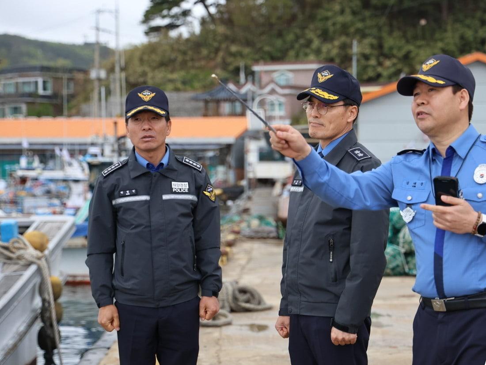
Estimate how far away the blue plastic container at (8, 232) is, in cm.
846.1
